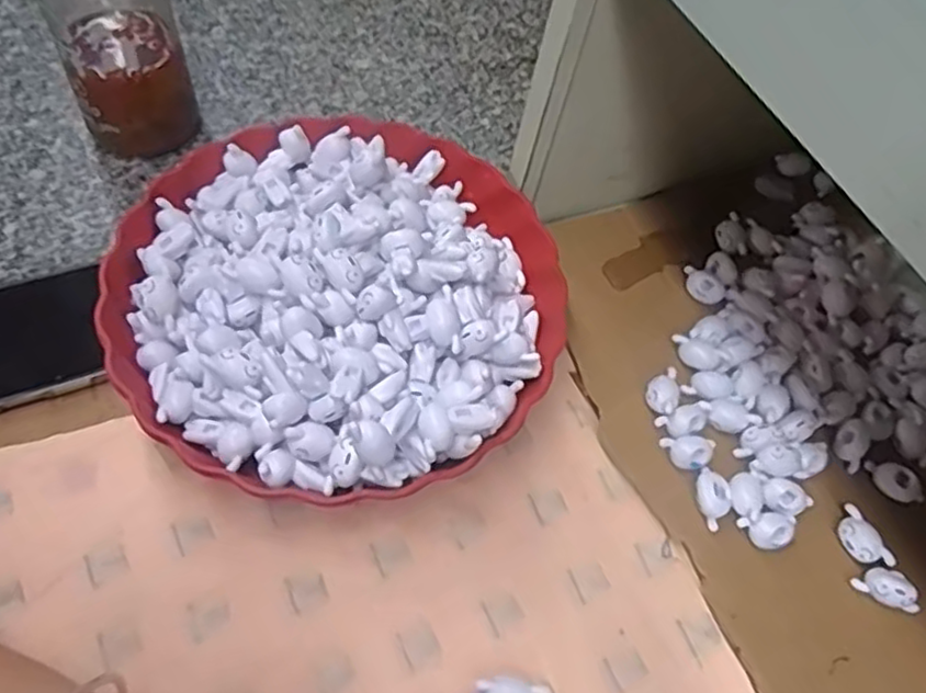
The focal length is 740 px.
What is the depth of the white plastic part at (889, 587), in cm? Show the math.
Edge pixels: (852, 578), (919, 611)
Real size ≈ 3.8 cm
Size in pixels = √((919 - 852)² + (611 - 578)²) = 75 px
Depth = focal length · real size / size in pixels = 740 · 3.8 / 75 = 37.5 cm
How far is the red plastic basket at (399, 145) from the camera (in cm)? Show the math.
Edge pixels: (94, 310), (566, 310)
Real size ≈ 26.3 cm
Size in pixels = 566 - 94 = 472 px
Depth = focal length · real size / size in pixels = 740 · 26.3 / 472 = 41.2 cm
